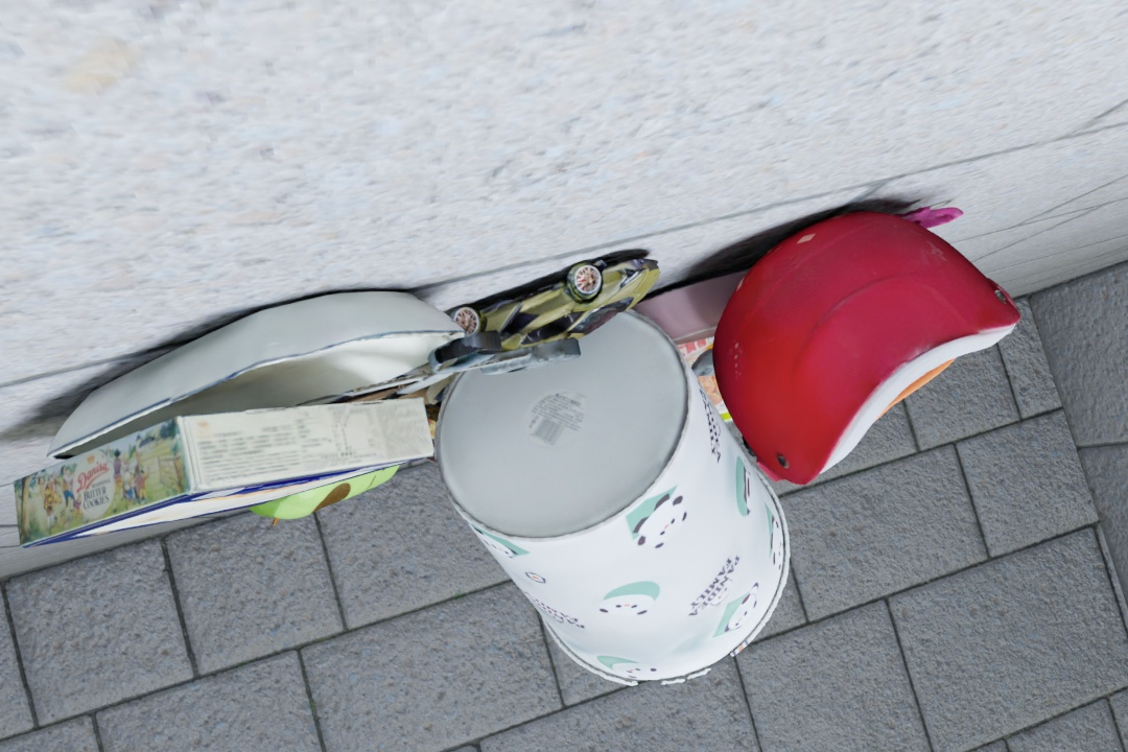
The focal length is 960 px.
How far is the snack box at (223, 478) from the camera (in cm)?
59.8
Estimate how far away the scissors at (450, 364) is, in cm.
58.1
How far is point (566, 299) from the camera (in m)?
0.601
